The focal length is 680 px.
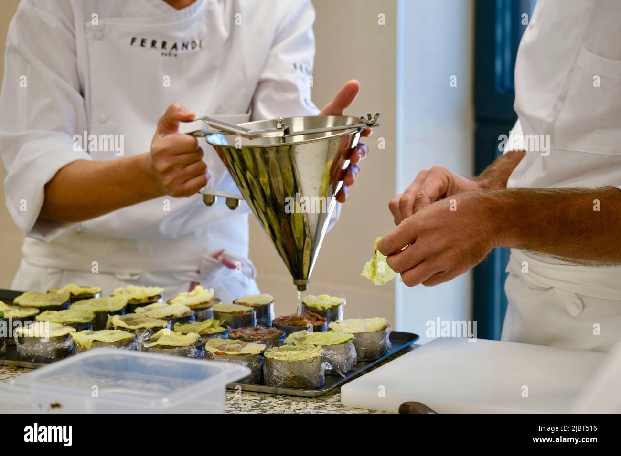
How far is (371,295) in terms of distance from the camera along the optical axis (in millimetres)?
2881

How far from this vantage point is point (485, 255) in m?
1.14

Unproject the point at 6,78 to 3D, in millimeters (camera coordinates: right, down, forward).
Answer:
(-780, -384, 1755)

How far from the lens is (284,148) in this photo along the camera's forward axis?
115cm

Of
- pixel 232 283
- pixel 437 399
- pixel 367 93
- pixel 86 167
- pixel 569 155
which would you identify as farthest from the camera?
pixel 367 93

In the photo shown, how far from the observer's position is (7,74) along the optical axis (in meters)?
1.75

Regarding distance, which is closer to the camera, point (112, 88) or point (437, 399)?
point (437, 399)

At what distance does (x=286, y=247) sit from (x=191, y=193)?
0.33 metres

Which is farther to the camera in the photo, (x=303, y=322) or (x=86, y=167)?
(x=86, y=167)

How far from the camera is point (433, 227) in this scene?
1081 mm

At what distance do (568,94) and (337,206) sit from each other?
2.11 feet

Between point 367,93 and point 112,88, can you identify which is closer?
point 112,88

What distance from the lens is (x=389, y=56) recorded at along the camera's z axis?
109 inches

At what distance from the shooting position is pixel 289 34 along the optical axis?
1938 mm

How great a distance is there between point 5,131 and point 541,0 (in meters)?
1.32

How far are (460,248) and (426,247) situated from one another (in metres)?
0.06

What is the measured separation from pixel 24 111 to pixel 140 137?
0.29m

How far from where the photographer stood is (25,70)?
5.64 ft

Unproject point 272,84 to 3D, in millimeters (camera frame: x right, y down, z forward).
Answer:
(-106, -396, 1887)

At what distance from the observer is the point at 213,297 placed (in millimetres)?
1600

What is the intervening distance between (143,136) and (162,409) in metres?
1.24

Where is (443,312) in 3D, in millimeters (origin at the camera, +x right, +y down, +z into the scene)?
(603, 384, 3100)

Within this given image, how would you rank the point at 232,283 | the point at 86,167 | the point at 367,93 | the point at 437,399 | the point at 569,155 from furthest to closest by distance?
1. the point at 367,93
2. the point at 232,283
3. the point at 86,167
4. the point at 569,155
5. the point at 437,399
